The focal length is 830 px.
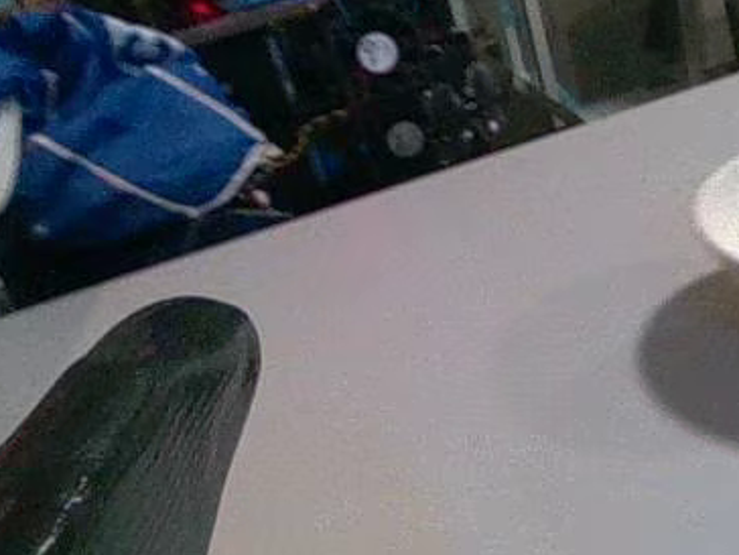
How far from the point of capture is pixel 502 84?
873 mm

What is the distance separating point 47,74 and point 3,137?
7.3cm

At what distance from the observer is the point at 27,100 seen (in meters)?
0.77

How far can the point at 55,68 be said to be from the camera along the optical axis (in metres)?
0.78

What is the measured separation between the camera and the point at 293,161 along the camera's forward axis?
0.90m

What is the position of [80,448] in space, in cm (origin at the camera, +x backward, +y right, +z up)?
(-6.9, -2.3, -1.4)

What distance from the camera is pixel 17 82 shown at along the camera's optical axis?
0.77 meters

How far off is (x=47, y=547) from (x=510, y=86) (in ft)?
2.82

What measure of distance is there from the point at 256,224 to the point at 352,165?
21.6cm

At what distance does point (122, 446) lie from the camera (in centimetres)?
7.1

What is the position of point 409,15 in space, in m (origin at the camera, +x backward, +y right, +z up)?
(-0.963, 0.048, 0.306)

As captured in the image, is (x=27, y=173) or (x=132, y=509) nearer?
(x=132, y=509)

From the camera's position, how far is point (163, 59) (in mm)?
866

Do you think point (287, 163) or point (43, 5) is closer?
point (287, 163)

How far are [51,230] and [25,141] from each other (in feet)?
0.27

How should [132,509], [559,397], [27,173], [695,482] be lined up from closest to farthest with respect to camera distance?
[132,509] < [695,482] < [559,397] < [27,173]

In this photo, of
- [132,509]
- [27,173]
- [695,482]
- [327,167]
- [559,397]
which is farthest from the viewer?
[327,167]

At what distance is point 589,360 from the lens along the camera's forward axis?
1.239 feet

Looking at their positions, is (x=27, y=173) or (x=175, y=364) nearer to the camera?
(x=175, y=364)

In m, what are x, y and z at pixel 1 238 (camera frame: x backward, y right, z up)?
(-0.777, -0.327, 0.035)

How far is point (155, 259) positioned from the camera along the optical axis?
31.45 inches

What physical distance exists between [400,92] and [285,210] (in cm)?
21.9

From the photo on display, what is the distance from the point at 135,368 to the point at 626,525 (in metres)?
0.25
